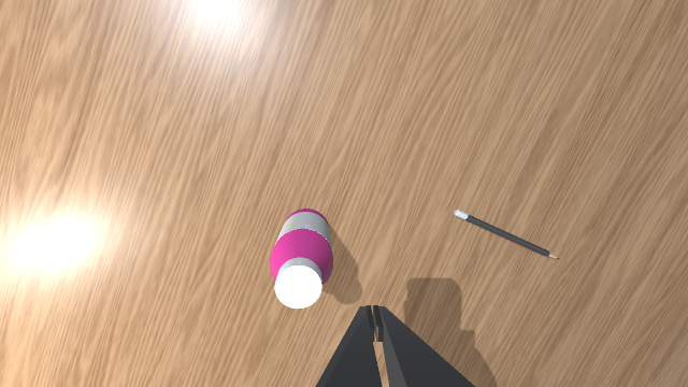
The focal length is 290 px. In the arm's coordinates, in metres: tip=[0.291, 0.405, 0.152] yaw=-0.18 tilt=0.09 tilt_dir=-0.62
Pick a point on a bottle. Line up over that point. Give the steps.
Bottle: at (302, 258)
Going straight down, the gripper lands at: (338, 205)
Error right in the picture ≈ -0.031 m
Error up in the picture ≈ -0.012 m
Picture right, in the arm's axes = (cos(yaw), sin(yaw)) = (cos(-0.18), sin(-0.18)) = (0.984, -0.179)
Picture up, in the arm's axes = (-sin(yaw), cos(yaw)) = (0.179, 0.984)
Move = error right * picture right + error up * picture up = -0.031 * (0.984, -0.179) + (-0.012) * (0.179, 0.984) = (-0.033, -0.006) m
Target = tip + move = (0.291, 0.405) + (-0.033, -0.006) = (0.258, 0.399) m
Distance to move = sqrt((-0.033)^2 + (-0.006)^2) = 0.034 m
Lined up already (within 0.02 m)? 0.034 >= 0.02, so no
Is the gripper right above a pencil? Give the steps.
Pencil: at (503, 233)
Going straight down, the gripper lands at: (338, 205)
Error right in the picture ≈ 0.181 m
Error up in the picture ≈ -0.035 m
Picture right, in the arm's axes = (cos(yaw), sin(yaw)) = (cos(-0.18), sin(-0.18)) = (0.984, -0.179)
Picture up, in the arm's axes = (-sin(yaw), cos(yaw)) = (0.179, 0.984)
Move = error right * picture right + error up * picture up = 0.181 * (0.984, -0.179) + (-0.035) * (0.179, 0.984) = (0.172, -0.067) m
Target = tip + move = (0.291, 0.405) + (0.172, -0.067) = (0.463, 0.338) m
Distance to move = sqrt(0.172^2 + (-0.067)^2) = 0.185 m
Lined up (within 0.02 m)? 0.185 >= 0.02, so no
